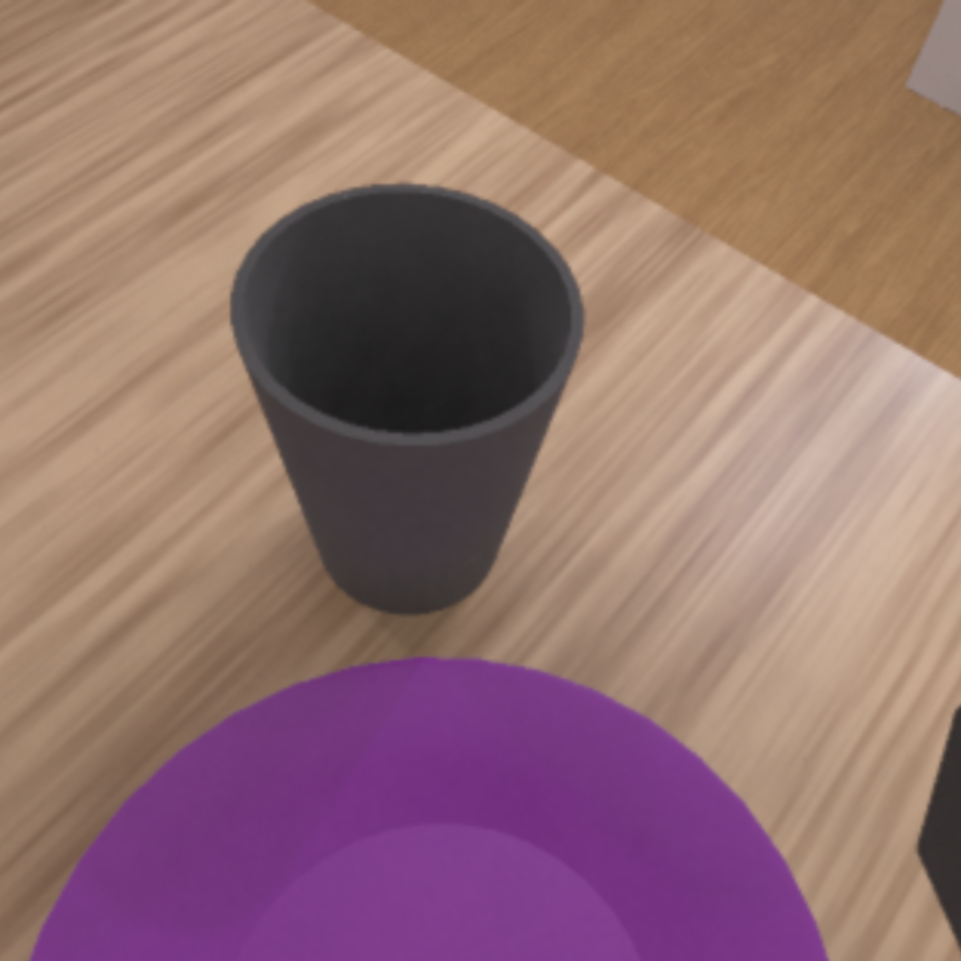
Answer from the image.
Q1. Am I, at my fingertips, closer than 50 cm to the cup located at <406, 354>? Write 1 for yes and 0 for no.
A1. 1

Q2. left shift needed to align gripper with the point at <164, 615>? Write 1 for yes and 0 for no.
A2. 1

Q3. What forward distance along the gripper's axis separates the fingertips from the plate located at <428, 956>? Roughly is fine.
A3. 9 cm

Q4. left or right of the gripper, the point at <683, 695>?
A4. Right

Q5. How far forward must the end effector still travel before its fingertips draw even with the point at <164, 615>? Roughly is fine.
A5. 17 cm

